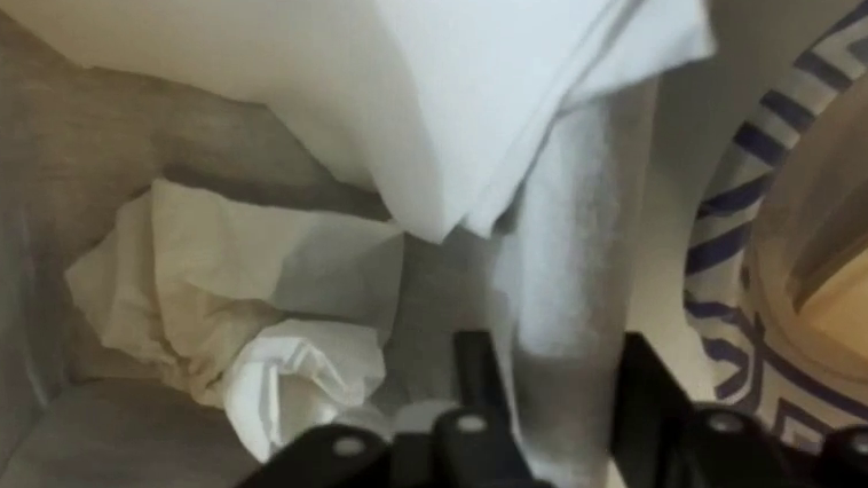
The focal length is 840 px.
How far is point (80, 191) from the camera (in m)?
0.203
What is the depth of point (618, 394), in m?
0.157
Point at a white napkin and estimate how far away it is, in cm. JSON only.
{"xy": [235, 291], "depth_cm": 19.8}
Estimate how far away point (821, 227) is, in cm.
22.8
